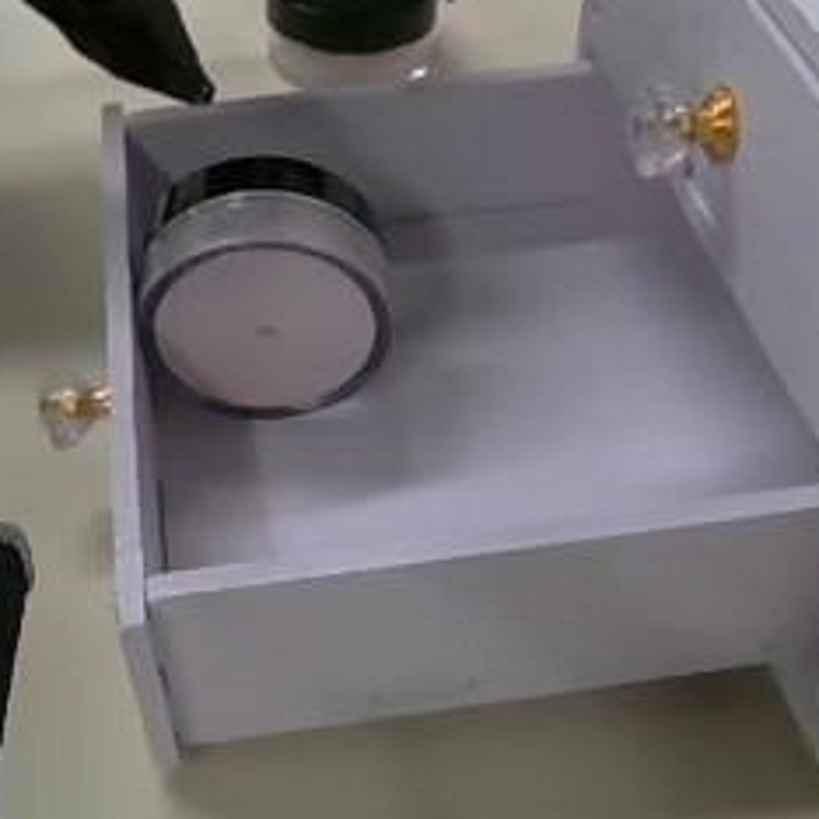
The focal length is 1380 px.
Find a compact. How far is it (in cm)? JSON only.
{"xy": [264, 260], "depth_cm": 27.2}
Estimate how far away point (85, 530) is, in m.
0.300
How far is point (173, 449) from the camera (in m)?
0.302
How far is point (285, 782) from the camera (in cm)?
26.0
